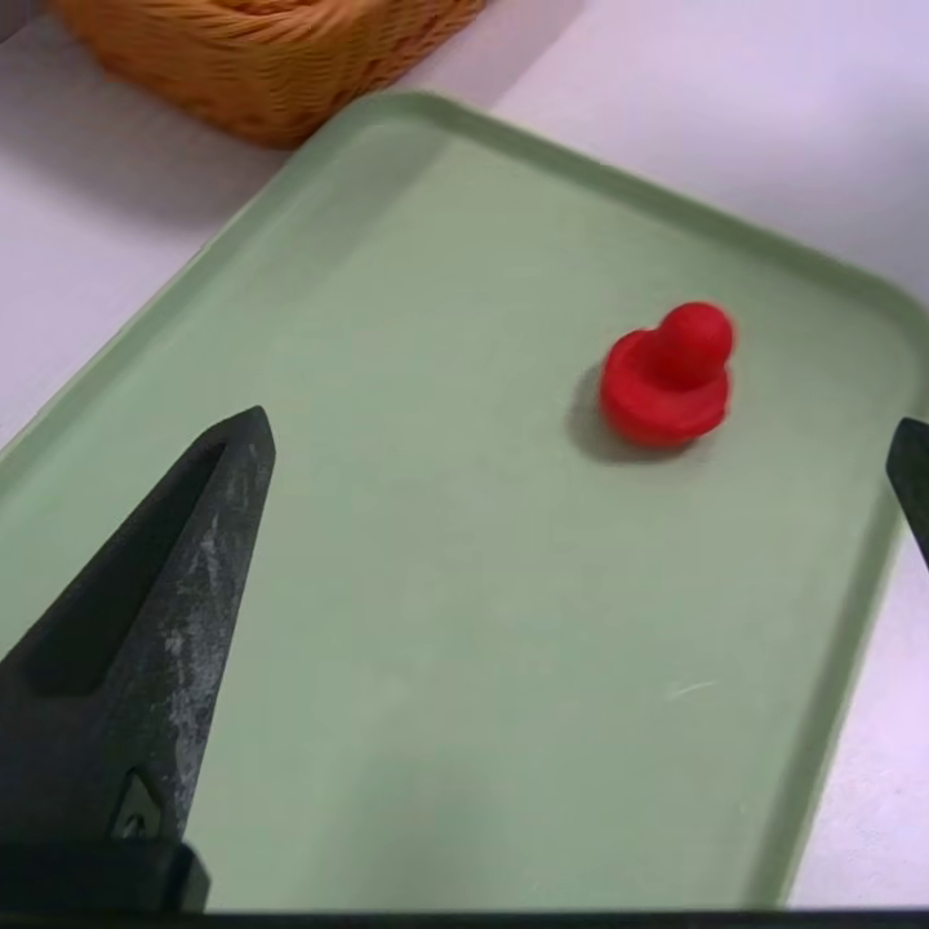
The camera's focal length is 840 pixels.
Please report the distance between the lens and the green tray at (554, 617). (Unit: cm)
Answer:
approximately 26.2 centimeters
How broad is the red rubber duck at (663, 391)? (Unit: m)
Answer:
approximately 0.043 meters
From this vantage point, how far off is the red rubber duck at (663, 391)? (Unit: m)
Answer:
approximately 0.279 meters
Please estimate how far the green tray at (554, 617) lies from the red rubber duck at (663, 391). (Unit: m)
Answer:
approximately 0.083 meters
